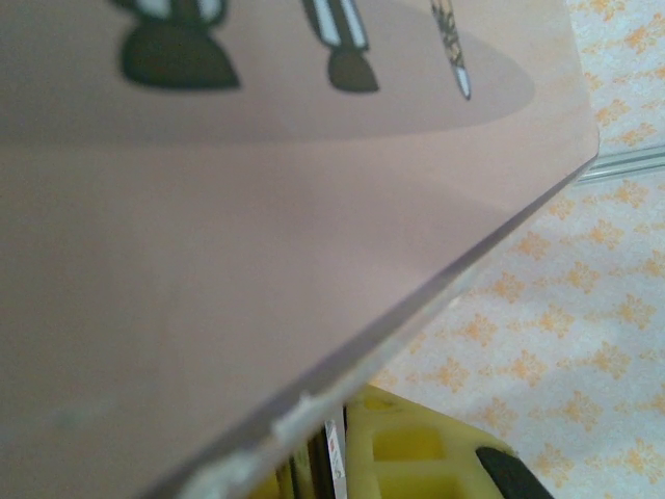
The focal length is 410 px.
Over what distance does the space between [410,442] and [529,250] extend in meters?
0.76

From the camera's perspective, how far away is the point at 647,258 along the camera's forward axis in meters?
0.68

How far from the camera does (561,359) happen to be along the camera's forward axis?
2.163 feet

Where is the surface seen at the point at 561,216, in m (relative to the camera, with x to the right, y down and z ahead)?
(0.432, -0.062, 0.749)

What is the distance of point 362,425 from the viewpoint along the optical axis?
0.241 ft

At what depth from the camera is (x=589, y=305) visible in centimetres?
68.0

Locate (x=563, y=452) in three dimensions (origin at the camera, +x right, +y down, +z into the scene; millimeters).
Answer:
(356, 304, 609)

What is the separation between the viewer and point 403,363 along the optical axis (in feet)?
2.39

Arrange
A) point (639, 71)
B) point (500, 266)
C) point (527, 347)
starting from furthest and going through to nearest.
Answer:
point (500, 266) > point (527, 347) > point (639, 71)

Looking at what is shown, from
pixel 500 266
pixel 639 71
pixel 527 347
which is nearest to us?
pixel 639 71

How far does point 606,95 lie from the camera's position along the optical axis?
611 mm

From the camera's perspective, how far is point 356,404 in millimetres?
81

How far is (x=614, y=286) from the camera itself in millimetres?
681

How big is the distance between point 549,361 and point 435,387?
18.8 cm

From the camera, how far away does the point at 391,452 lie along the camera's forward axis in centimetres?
7.1

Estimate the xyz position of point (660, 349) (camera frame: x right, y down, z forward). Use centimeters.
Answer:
(51.7, 15.4, 62.9)

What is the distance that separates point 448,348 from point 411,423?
68.7cm

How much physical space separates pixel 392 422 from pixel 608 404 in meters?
0.72

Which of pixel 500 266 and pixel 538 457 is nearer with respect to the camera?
pixel 538 457

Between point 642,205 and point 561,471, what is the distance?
47.6cm

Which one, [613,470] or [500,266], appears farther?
[500,266]

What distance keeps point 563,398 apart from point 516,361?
84 millimetres
